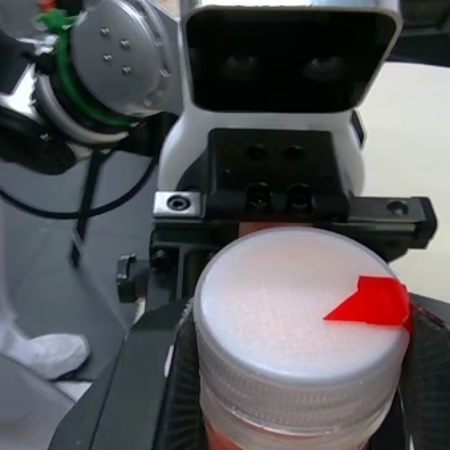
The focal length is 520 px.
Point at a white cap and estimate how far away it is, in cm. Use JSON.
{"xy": [296, 384], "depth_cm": 7.9}
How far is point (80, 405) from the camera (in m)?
0.066
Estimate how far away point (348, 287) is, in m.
0.094
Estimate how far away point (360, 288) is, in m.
0.091
